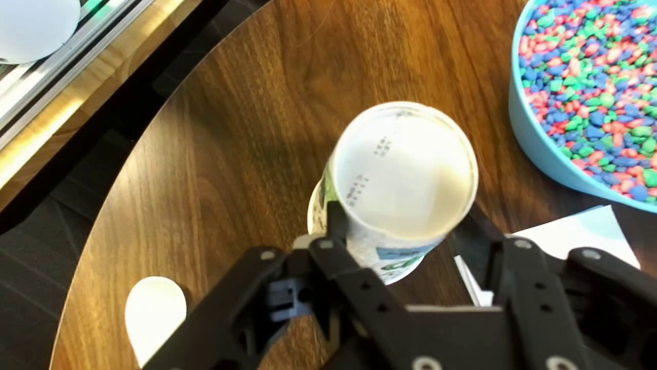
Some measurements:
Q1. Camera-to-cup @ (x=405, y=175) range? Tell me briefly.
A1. Roughly 15.7 centimeters from the viewpoint.

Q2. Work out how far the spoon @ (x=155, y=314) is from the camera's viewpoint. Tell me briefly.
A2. 23.5 centimeters.

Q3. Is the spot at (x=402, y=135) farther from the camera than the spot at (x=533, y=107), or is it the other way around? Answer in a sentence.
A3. It would be the spot at (x=533, y=107).

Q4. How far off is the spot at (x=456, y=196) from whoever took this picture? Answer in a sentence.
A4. The camera is 15.3 centimeters from the spot at (x=456, y=196).

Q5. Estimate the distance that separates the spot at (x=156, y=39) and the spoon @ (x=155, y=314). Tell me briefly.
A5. Looks like 46.7 centimeters.

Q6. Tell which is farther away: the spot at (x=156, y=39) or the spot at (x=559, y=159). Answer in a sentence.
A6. That would be the spot at (x=156, y=39).

